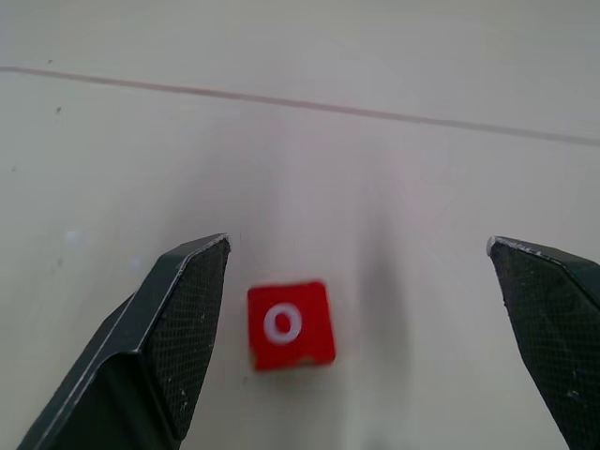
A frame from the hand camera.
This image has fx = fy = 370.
**Question:** Along the viewing direction, how far away is point (x=161, y=392)?
a: 6.1 centimeters b: 23.5 centimeters c: 46.3 centimeters d: 12.0 centimeters
**Answer:** a

**Question:** Along the viewing direction, how far away is point (x=330, y=297)?
a: 14.0 centimeters b: 29.1 centimeters
**Answer:** a

**Question:** Along the viewing direction, how far away is point (x=378, y=303)?
a: 3.7 centimeters b: 14.0 centimeters c: 7.2 centimeters
**Answer:** b

**Question:** Along the viewing direction, how far away is point (x=405, y=349)?
a: 13.0 centimeters b: 7.7 centimeters c: 37.0 centimeters d: 21.9 centimeters
**Answer:** a

**Question:** Along the viewing direction, how far away is point (x=224, y=269)?
a: 14.7 centimeters b: 10.2 centimeters
**Answer:** b

**Question:** Along the viewing direction, how far away is point (x=412, y=435)?
a: 11.5 centimeters b: 16.5 centimeters c: 8.0 centimeters
**Answer:** a

**Question:** Let me know whether point (x=585, y=358) is farther from the camera than 20 centimeters.
a: No b: Yes
**Answer:** a

**Question:** Not the pixel distance, the real one: how far is point (x=161, y=392) from point (x=585, y=358)?
a: 7.5 centimeters b: 12.7 centimeters
**Answer:** a

